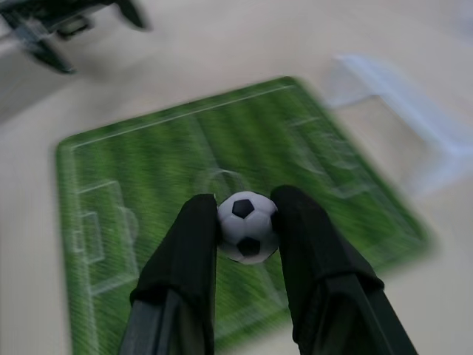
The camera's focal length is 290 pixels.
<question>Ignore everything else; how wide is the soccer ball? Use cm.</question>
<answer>1.5 cm</answer>
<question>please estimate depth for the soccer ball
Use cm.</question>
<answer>8.4 cm</answer>
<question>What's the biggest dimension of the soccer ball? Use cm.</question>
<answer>2.2 cm</answer>
